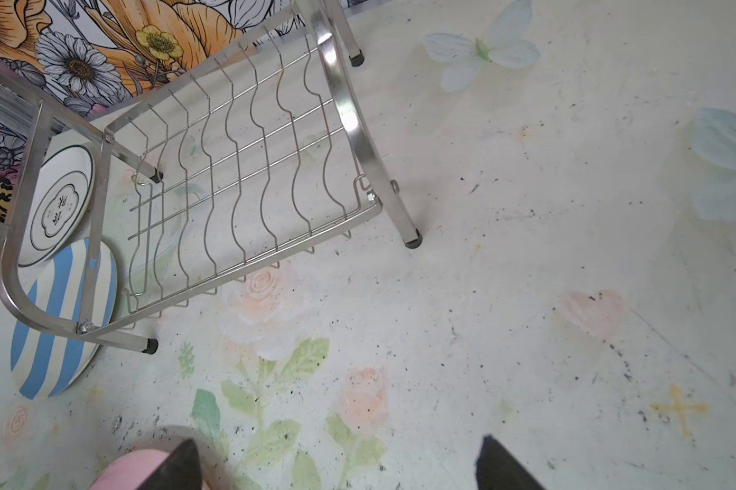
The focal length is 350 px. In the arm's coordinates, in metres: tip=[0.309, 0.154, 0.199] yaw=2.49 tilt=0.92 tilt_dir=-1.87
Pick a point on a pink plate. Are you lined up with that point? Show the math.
Pink plate: at (127, 471)
Spot straight below the gripper: (449, 425)
Offset right in the picture ≈ -0.294 m
Offset up in the picture ≈ -0.045 m
Picture right, in the arm's axes = (cos(yaw), sin(yaw)) = (cos(2.49), sin(2.49)) = (-0.795, 0.606)
Picture up, in the arm's axes = (-sin(yaw), cos(yaw)) = (-0.606, -0.795)
Move = offset right * picture right + offset up * picture up = -0.294 * (-0.795, 0.606) + (-0.045) * (-0.606, -0.795) = (0.261, -0.142) m
Target = tip + move = (0.309, 0.154) + (0.261, -0.142) = (0.570, 0.012) m
Length of the move = sqrt(0.261^2 + (-0.142)^2) = 0.297 m
Lined up (within 0.02 m)? 0.297 >= 0.02, so no
